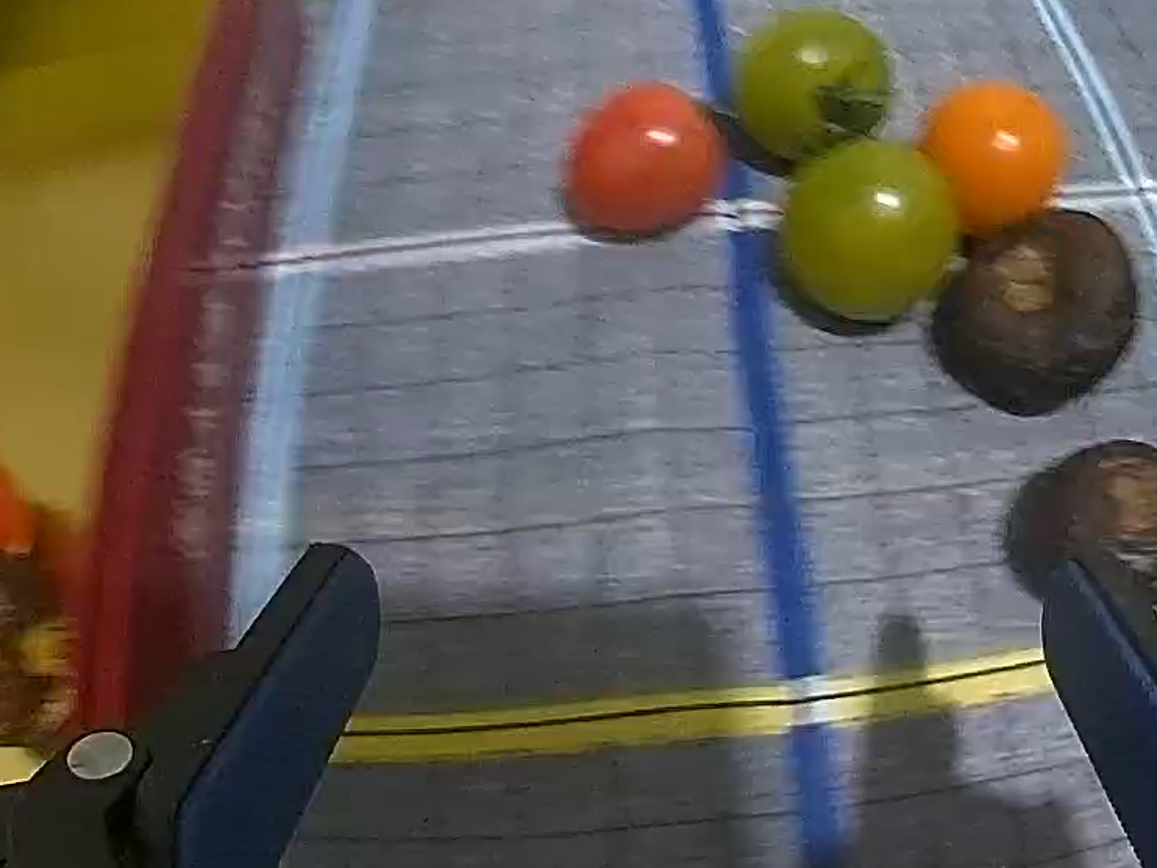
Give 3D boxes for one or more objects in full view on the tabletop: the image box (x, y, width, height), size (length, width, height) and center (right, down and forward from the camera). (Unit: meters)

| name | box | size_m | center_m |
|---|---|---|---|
| green tomato | [779, 139, 180, 184] | [0.033, 0.026, 0.033] | [0.057, -0.036, 0.183] |

